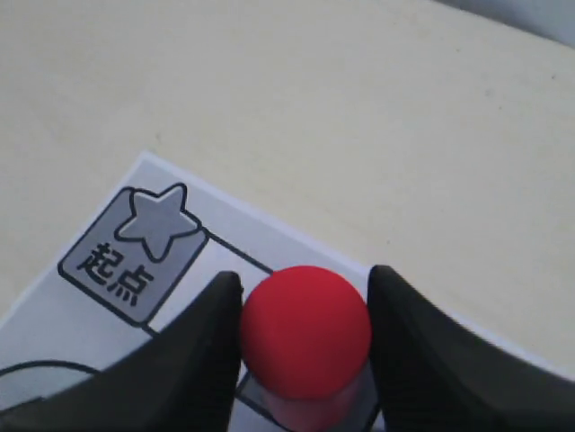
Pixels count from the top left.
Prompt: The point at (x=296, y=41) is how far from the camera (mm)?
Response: The estimated depth of the point at (x=296, y=41) from the camera is 245 millimeters.

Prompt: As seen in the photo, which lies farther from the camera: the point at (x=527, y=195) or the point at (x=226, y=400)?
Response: In terms of distance to the camera, between the point at (x=527, y=195) and the point at (x=226, y=400) the larger belongs to the point at (x=527, y=195).

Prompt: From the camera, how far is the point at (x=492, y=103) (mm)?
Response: The point at (x=492, y=103) appears at a camera distance of 212 millimeters.

